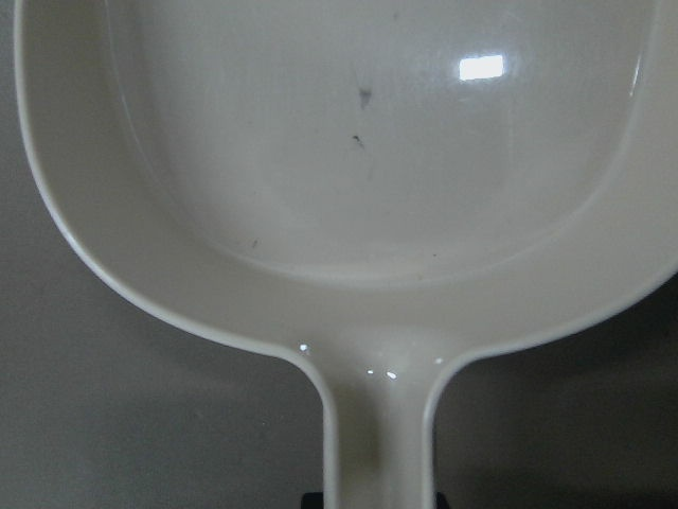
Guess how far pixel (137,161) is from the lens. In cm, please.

around 19.4 cm

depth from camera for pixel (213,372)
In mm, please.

around 223 mm

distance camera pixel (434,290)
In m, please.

around 0.175 m

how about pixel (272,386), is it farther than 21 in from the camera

no

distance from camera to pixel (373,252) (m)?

around 0.188 m

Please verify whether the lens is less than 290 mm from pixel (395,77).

yes

